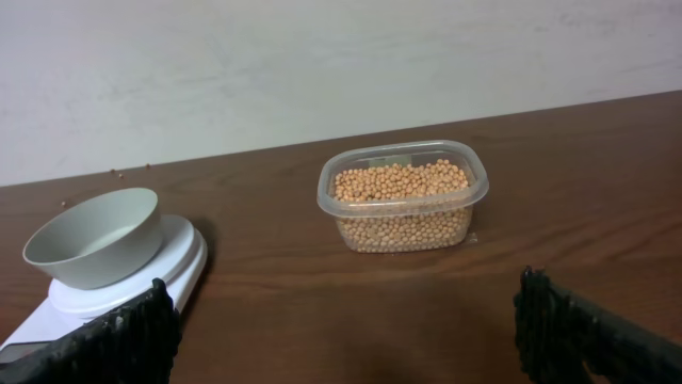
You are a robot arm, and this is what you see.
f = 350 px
How close are the fingertips to the scale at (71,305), distance-wise?
Answer:
331 millimetres
For the next grasp on the bowl at (122,223), shift left or shift right?
Answer:
Left
how far ahead along the gripper direction is the bowl at (122,223)
Answer:
262 millimetres
